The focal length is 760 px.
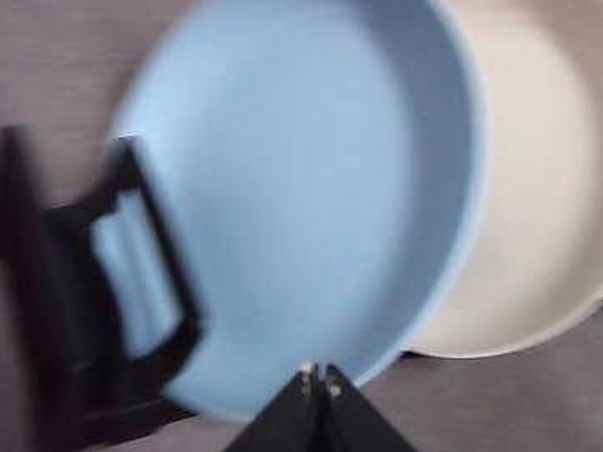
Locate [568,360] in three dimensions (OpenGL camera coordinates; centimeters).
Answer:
(16.4, -8.3, -46.4)

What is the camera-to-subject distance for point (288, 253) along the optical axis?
1.115 ft

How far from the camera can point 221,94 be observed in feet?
1.24

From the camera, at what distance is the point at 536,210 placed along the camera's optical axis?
0.38m

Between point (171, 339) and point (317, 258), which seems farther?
point (317, 258)

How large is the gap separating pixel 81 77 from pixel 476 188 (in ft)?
0.94

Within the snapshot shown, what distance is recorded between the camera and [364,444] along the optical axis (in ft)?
0.33

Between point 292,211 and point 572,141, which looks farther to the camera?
point 572,141

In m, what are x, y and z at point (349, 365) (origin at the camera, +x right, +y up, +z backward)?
(0.018, -0.054, -0.292)

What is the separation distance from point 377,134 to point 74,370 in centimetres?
15.6

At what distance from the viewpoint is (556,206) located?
369mm

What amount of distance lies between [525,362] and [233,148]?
21.9cm

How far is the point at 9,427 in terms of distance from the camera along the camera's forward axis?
32.0 centimetres

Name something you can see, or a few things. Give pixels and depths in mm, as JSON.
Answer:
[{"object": "cream-white plate", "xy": [573, 154], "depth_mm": 370}]

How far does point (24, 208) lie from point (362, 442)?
0.777 feet

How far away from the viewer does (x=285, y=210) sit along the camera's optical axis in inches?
13.66

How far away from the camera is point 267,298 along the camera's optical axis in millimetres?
339

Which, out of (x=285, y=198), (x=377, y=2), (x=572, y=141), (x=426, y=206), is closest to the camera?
(x=426, y=206)
